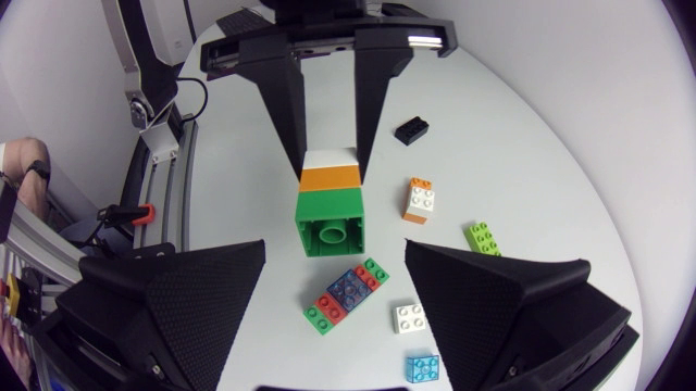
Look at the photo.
If you measured straight from the surface at (402, 345) to the surface at (232, 212) with a ruler, what would you get?
A. 28.5 centimetres
B. 43.6 centimetres
A. 28.5 centimetres

is the surface at (232, 212) closer than 20 centimetres to the camera
A. No
B. Yes
A. No

Which one is deeper in the image, the surface at (282, 51) or the surface at (402, 345)?
A. the surface at (282, 51)
B. the surface at (402, 345)
B. the surface at (402, 345)

Does the camera see the surface at (469, 228) from a shorter distance than the surface at (247, 178)?
A. No
B. Yes
B. Yes

